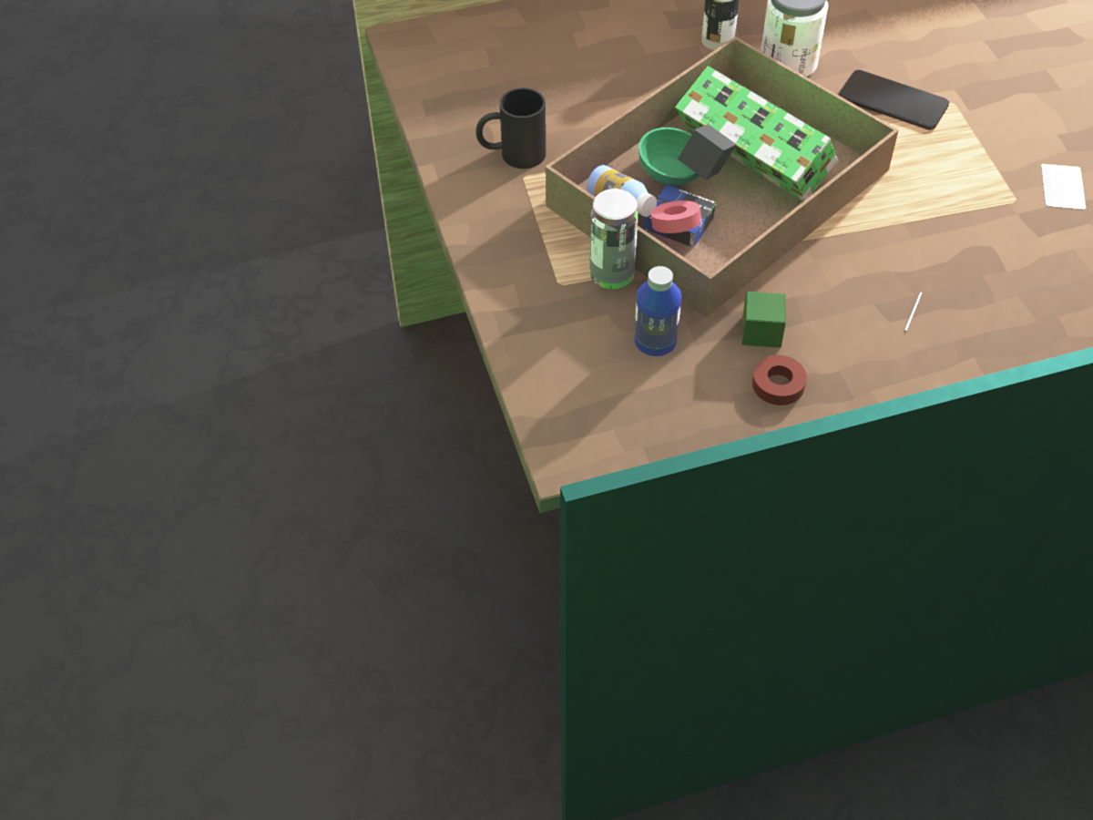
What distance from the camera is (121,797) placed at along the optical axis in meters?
2.185

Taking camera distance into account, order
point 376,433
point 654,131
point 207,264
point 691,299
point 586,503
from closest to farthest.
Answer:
point 586,503 → point 691,299 → point 654,131 → point 376,433 → point 207,264

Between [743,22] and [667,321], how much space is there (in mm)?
716

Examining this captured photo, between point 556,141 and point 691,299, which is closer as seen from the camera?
point 691,299

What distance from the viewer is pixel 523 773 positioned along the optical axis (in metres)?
2.203

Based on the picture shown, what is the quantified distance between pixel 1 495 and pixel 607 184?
1.340 meters

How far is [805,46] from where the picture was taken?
207.0 centimetres

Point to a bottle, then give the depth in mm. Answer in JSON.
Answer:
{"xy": [622, 181], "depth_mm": 1903}

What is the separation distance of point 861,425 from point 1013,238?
58.7cm

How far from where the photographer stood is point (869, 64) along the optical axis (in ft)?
7.044

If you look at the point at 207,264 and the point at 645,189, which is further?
the point at 207,264

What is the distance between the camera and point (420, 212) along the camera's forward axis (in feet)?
8.403

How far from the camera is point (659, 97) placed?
6.582ft

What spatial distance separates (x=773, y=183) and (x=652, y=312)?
378 millimetres

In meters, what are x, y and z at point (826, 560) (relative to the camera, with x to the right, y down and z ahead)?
(0.344, 0.185, 1.701)

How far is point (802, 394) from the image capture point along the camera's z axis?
5.736ft

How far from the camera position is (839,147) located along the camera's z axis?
2.026 m

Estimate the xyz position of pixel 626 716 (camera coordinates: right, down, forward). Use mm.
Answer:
(108, 415, 1877)
